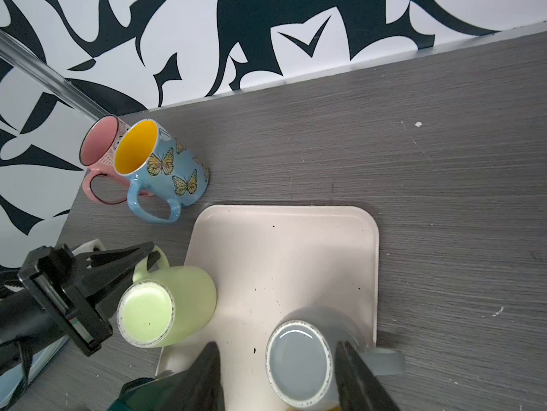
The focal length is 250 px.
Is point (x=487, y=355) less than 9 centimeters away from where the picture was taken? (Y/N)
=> N.
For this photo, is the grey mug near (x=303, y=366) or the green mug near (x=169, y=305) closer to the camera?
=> The grey mug.
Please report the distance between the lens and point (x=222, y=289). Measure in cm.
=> Approx. 34.1 centimeters.
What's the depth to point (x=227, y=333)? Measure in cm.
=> Approx. 31.6 centimeters.
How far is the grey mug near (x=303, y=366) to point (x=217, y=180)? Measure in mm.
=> Approx. 312 millimeters.
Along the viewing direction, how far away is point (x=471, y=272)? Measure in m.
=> Approx. 0.239 meters.
